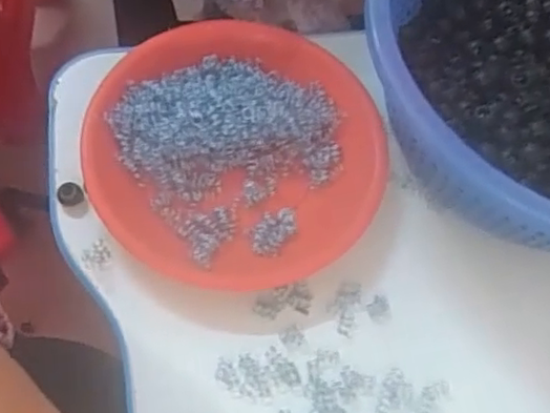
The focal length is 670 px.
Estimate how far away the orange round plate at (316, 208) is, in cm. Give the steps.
Edge pixels: (80, 157), (388, 157)
Real span ~ 20.3 cm
Apparent span = 388 - 80 = 308 px
Distance from the camera = focal length * real span / apparent span = 670 * 20.3 / 308 = 44.2 cm
